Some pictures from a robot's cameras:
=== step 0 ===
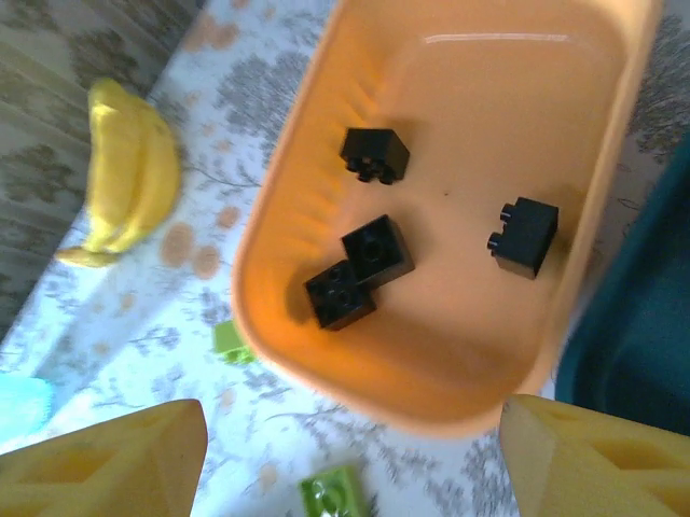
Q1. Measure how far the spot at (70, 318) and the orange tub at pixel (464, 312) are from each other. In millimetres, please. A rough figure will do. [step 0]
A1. 358 mm.

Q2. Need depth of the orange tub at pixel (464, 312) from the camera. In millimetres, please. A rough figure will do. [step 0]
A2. 232 mm.

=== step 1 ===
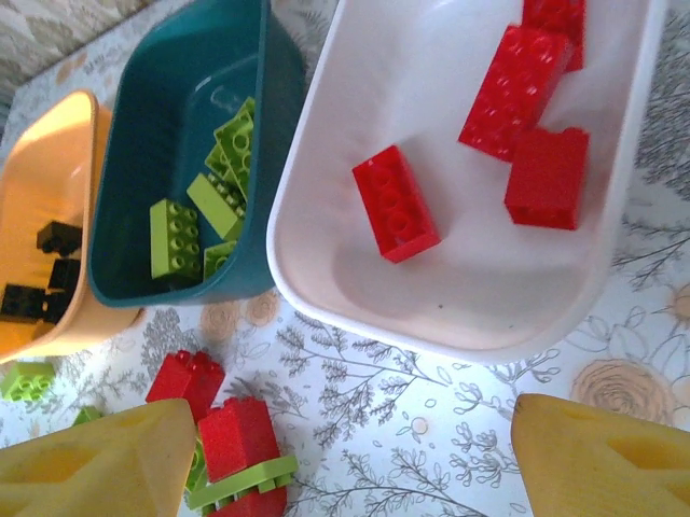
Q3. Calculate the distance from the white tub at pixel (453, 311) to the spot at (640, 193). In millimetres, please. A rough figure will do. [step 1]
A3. 110 mm.

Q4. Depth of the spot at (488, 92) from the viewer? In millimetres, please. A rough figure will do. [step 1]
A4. 224 mm.

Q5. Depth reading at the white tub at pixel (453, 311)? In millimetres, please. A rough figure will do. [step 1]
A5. 235 mm.

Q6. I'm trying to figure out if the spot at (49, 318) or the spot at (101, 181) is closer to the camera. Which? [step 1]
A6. The spot at (101, 181).

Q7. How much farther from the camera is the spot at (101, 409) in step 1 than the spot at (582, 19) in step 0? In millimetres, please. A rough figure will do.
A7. 144 mm.

